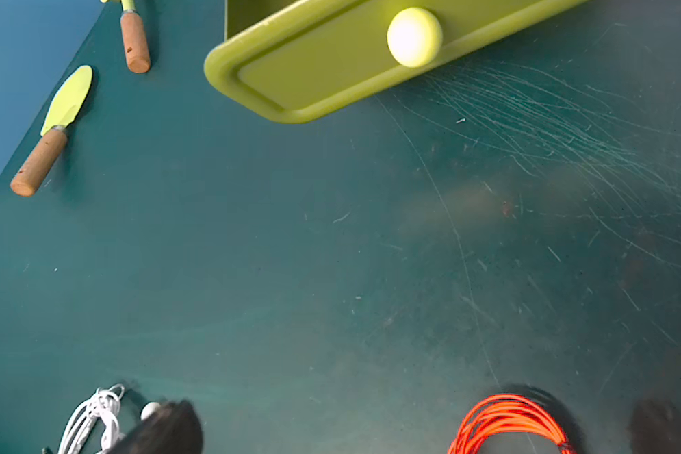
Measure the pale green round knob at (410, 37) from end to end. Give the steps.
Actual size ≈ 2.4 cm
Edges: (387, 37), (442, 37)
Size in the image = 442 - 387 = 55 px
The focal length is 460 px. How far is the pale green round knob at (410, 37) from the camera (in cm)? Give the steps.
Distance = focal length * actual size / size in the image = 460 * 2.4 / 55 = 20.1 cm
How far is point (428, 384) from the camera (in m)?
0.24
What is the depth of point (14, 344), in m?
0.43
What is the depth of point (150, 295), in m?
0.37
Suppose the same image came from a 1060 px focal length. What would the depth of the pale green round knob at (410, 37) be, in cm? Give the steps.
Distance = focal length * actual size / size in the image = 1060 * 2.4 / 55 = 46.3 cm
